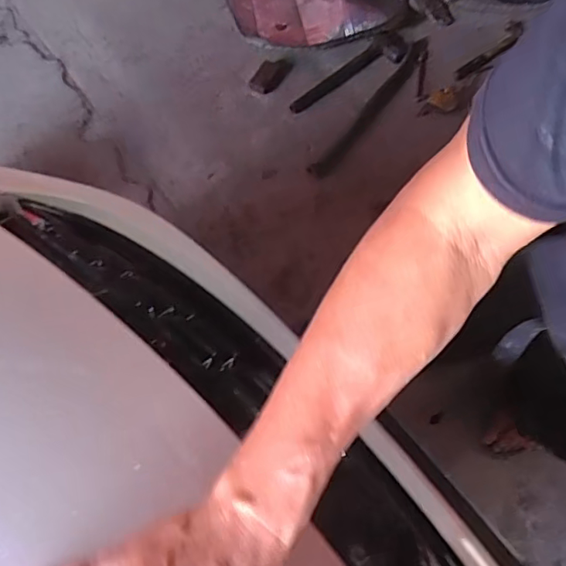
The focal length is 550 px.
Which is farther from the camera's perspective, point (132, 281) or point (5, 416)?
point (132, 281)

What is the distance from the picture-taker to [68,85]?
5.053ft

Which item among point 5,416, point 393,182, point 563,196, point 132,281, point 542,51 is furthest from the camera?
point 393,182

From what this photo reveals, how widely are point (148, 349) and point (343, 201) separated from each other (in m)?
1.04

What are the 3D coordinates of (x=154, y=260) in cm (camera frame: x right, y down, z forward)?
(-15.4, -2.7, 65.7)

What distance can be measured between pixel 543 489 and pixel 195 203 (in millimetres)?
1065

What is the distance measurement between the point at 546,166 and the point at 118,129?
138.8cm

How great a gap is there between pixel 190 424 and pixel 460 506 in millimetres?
428

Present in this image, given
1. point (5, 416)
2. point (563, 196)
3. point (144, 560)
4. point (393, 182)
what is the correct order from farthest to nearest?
point (393, 182), point (5, 416), point (144, 560), point (563, 196)

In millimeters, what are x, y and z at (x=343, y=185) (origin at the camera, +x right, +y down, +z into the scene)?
(158, -252, 1453)

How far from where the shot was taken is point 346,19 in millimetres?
1611

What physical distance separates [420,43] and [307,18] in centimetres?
33.4

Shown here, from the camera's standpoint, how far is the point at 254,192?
4.739 ft

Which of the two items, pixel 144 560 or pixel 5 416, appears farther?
pixel 5 416

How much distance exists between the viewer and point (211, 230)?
139.7 cm

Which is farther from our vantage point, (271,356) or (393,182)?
(393,182)

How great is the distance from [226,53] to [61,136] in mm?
521

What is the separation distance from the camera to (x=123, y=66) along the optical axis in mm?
1548

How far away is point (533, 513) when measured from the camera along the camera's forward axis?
1.20 metres

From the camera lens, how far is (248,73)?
1566 millimetres

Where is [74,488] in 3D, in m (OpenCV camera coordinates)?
(-0.141, 0.139, 0.364)

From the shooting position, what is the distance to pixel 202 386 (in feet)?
1.47

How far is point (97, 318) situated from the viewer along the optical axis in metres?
0.45
